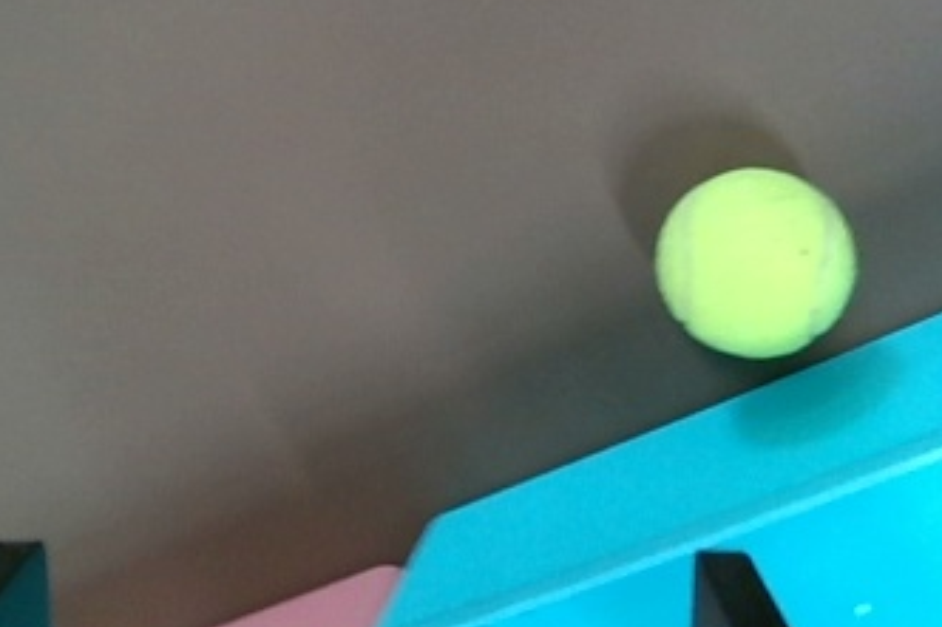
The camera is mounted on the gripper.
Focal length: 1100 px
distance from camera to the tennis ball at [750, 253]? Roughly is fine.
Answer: 38 cm
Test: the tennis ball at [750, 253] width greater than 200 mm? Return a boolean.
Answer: false
